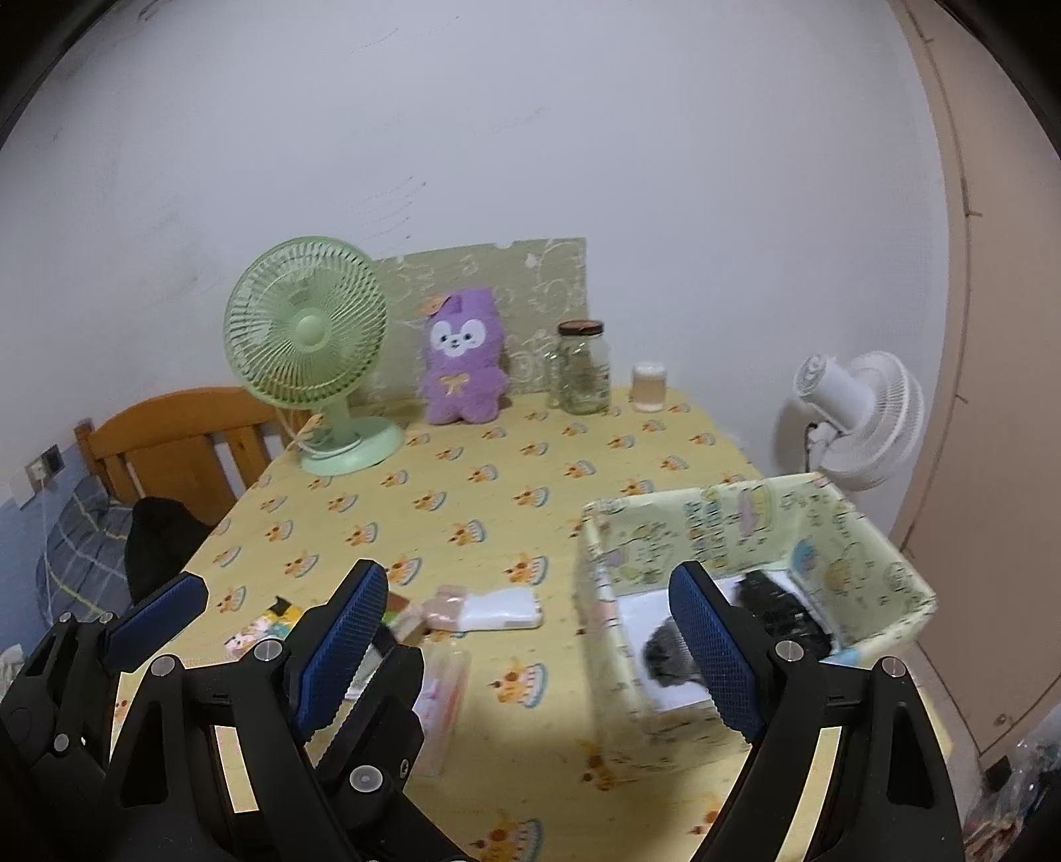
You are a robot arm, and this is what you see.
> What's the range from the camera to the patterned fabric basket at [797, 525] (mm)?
275 mm
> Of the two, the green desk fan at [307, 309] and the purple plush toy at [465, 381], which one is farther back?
The purple plush toy
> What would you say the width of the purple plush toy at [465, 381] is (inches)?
4.7 in
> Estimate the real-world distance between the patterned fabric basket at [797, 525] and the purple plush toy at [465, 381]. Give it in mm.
499 mm
